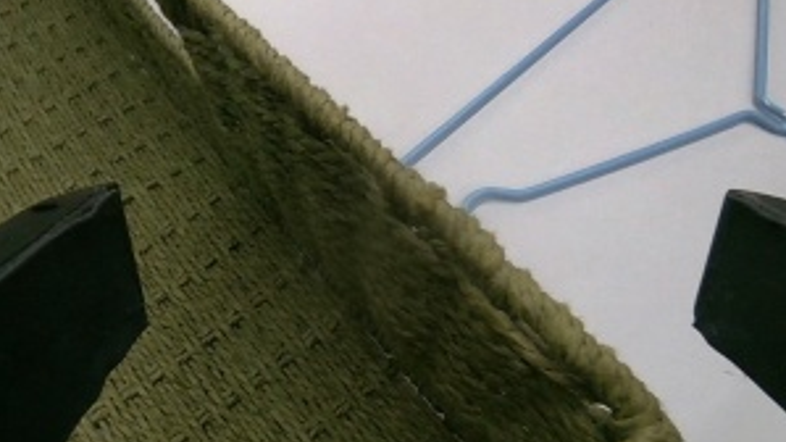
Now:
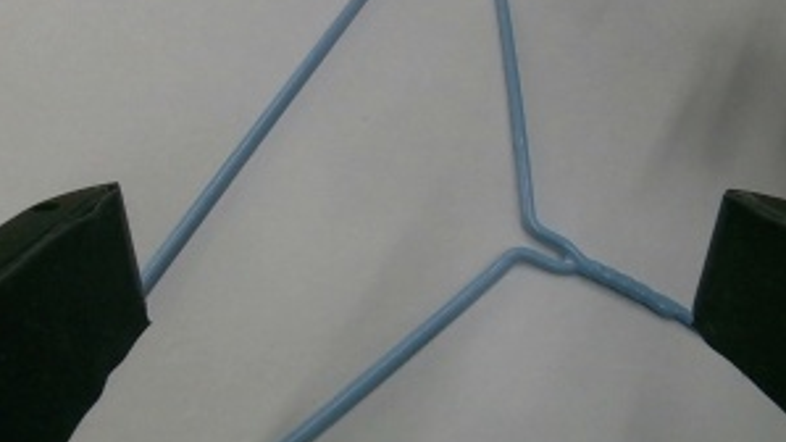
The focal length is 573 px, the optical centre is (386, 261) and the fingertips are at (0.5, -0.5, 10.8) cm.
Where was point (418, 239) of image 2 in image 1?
[678, 93]
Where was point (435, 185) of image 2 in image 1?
[693, 67]
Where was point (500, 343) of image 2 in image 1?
[727, 158]
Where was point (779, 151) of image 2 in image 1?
out of view
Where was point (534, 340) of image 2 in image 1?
[751, 163]
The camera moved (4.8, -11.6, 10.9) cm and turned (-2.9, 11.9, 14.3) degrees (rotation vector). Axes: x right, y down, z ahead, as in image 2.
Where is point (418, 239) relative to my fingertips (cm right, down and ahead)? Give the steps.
Match in image 1: (678, 93)
Lens distortion: small
Corrected for the turn = (678, 93) rotated by (2.9, -11.9, -14.3) degrees = (496, 25)
Parallax in y = 25 - 239 = -214 px
Pixels from centre = 25 - 261 = -236 px
Depth = (focal length * move down - pixels from centre * move ahead) / parallax = (573 * (-11.6) - (-236) * 10.9) / (-214) = (-6646.8 - (-2572.4)) / (-214) = -4074.4 / (-214) = 19.0 cm
Right of the camera = (x - centre x) * depth / focal length = (418 - 386) * 19.0 / 573 = 1.1 cm
Down from the camera = (y - centre y) * depth / focal length = (239 - 261) * 19.0 / 573 = -0.7 cm
From the fingertips = (right, down, depth) - fingertips = (1.1, -0.7, 19.0) - (0.5, -0.5, 10.8) = (0.6, -0.2, 8.2) cm
Would closing now pinch that exact spot? no
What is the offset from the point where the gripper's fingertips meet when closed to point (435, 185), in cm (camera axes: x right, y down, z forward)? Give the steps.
Match in image 1: (693, 67)
Lens distortion: small
Corrected for the turn = (693, 67) rotated by (2.9, -11.9, -14.3) degrees = (503, -2)
Parallax in y = -2 - 185 = -187 px
Pixels from centre = -2 - 261 = -263 px
Depth = (focal length * move down - pixels from centre * move ahead) / parallax = (573 * (-11.6) - (-263) * 10.9) / (-187) = (-6646.8 - (-2866.7)) / (-187) = -3780.1 / (-187) = 20.2 cm
Right of the camera = (x - centre x) * depth / focal length = (435 - 386) * 20.2 / 573 = 1.7 cm
Down from the camera = (y - centre y) * depth / focal length = (185 - 261) * 20.2 / 573 = -2.7 cm
From the fingertips = (right, down, depth) - fingertips = (1.7, -2.7, 20.2) - (0.5, -0.5, 10.8) = (1.2, -2.2, 9.4) cm
Would closing now pinch that exact spot? no
